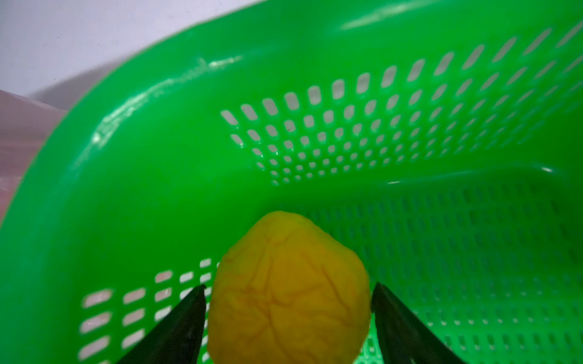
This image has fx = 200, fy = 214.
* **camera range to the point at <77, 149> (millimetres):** 61
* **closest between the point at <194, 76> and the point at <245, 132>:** point at <194, 76>
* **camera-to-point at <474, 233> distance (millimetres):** 115
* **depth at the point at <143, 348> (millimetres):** 61
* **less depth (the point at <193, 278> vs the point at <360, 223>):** point at <193, 278>
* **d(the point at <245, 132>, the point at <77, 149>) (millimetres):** 51
